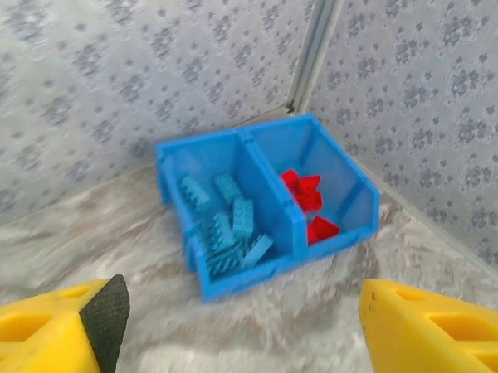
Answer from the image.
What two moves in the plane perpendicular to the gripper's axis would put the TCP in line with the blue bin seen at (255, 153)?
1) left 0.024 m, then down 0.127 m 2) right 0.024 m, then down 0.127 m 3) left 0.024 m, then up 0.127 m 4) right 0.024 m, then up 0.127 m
2
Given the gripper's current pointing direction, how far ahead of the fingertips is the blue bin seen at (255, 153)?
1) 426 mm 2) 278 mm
1
